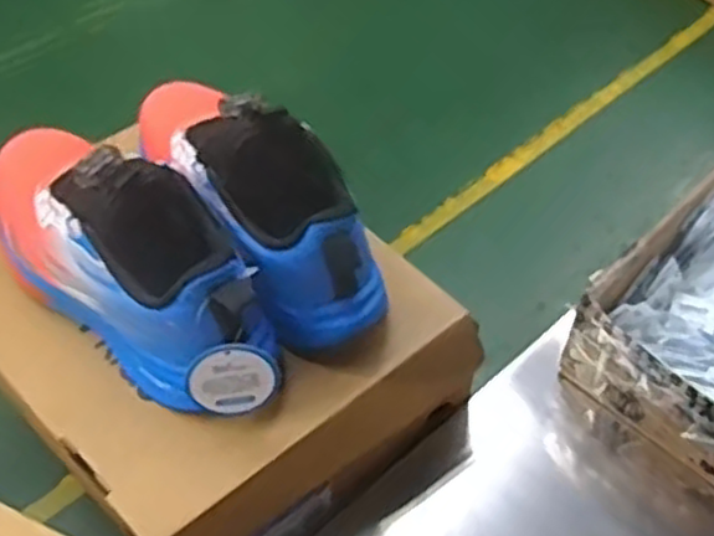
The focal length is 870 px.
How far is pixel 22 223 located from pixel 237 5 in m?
0.538

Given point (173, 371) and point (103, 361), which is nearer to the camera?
point (173, 371)

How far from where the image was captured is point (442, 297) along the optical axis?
0.573 m

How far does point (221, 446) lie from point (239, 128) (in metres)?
0.180

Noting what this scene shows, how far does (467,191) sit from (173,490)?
418mm

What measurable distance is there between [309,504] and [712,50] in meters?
0.684

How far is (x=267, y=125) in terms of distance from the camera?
0.495 meters

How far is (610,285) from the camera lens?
1.891ft

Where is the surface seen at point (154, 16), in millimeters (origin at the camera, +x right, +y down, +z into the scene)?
(-209, -261, 987)

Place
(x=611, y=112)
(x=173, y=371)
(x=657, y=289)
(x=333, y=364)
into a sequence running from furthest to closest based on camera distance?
1. (x=611, y=112)
2. (x=657, y=289)
3. (x=333, y=364)
4. (x=173, y=371)

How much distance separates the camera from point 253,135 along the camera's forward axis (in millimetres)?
497

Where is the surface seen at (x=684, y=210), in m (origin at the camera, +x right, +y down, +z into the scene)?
(0.236, -0.042, 0.608)

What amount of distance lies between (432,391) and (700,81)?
1.816 feet

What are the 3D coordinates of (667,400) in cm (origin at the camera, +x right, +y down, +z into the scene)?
(20.3, 8.6, 54.4)

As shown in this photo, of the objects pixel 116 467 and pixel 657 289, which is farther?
pixel 657 289

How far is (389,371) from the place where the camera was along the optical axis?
53.7 centimetres

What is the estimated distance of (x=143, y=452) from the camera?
20.15 inches

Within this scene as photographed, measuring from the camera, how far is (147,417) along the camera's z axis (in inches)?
20.68

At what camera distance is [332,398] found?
1.717 feet

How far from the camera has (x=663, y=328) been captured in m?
0.596

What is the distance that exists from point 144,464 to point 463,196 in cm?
40.6

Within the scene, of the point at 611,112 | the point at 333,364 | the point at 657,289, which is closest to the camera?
the point at 333,364

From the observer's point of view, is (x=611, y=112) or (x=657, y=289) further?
(x=611, y=112)
